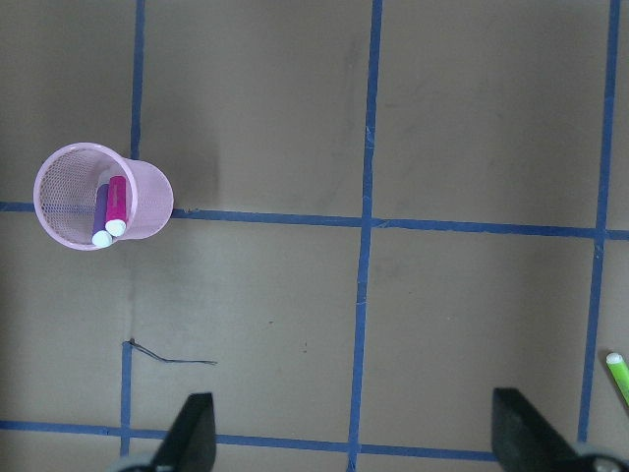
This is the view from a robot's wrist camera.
Any idea how far the purple pen located at (x=100, y=207) is from the surface at (x=353, y=280)?
=> 249 mm
please estimate depth for the purple pen located at (x=100, y=207)
=> 394 mm
Guess how far the surface at (x=156, y=240) is from the lens.
=> 477 mm
What's the distance to the surface at (x=351, y=136) from the camera position?
=> 465 mm
Estimate depth: the surface at (x=353, y=280).
=> 473 mm
I want to know how far the surface at (x=556, y=450) is from the camera.
=> 110 mm
Say the depth of the surface at (x=54, y=161).
=> 374 mm
What depth does the camera see the surface at (x=593, y=272) at?
=> 465 mm
